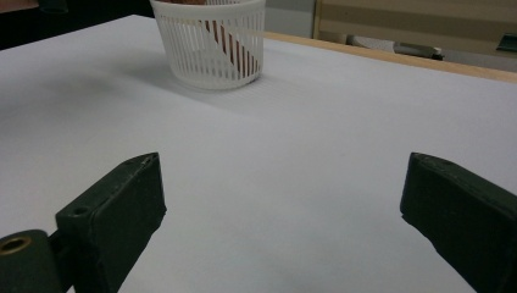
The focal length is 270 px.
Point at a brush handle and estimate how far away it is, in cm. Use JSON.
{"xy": [222, 40], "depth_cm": 28.2}
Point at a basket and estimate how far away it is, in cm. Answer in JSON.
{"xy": [210, 55], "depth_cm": 29.1}
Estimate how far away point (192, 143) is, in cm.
24.8
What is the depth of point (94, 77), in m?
0.37
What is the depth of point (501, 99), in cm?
29.5
